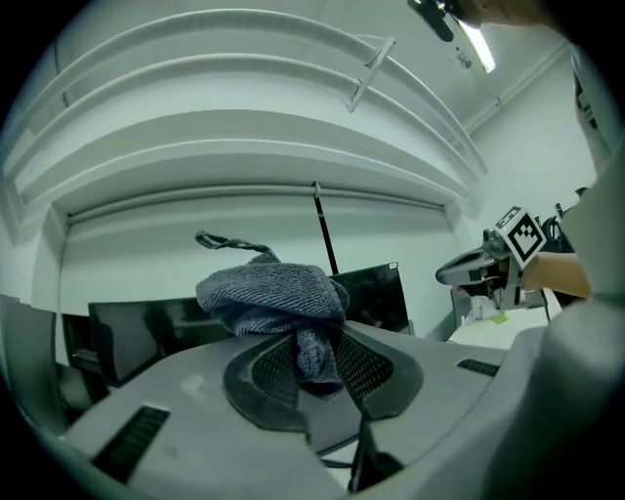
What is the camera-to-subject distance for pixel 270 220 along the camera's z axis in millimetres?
701

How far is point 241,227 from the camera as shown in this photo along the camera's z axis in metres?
0.639

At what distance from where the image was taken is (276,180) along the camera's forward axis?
2.392 feet

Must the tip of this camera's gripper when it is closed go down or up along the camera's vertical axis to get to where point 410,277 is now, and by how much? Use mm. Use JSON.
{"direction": "down", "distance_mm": 141}

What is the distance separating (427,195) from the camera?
1.189m

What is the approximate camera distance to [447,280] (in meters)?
0.203

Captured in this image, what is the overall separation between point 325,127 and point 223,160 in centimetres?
55.8

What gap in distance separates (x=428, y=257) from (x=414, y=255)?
0.201 meters

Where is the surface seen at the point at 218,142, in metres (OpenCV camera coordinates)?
(-0.427, -0.478, 0.501)

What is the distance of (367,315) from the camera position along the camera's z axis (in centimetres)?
24.7

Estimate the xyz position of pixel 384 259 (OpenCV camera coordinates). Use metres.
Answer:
(0.430, 0.061, 0.862)

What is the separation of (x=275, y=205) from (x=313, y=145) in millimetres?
430

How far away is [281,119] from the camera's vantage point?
58.3cm

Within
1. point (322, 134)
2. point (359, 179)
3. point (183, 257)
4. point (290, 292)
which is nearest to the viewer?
point (290, 292)

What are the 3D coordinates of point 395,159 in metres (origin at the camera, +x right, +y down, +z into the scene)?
(0.631, -0.699, 0.959)

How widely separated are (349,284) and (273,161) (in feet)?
2.109

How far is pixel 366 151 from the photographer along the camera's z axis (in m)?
0.864

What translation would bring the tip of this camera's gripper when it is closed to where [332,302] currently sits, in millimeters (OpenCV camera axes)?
(3, -21, -22)

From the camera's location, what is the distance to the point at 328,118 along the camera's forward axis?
0.648m

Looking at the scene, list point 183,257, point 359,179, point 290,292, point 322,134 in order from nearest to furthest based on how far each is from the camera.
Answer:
point 290,292, point 183,257, point 322,134, point 359,179

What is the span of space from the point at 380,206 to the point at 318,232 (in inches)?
22.81

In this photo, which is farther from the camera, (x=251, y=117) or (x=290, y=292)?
(x=251, y=117)

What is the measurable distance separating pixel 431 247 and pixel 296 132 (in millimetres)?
1355

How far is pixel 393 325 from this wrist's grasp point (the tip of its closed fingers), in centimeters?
23.9

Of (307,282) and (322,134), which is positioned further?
(322,134)

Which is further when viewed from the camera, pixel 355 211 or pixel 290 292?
pixel 355 211

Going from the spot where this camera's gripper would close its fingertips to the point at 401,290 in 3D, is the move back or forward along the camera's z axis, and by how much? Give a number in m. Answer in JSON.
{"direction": "forward", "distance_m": 0.183}
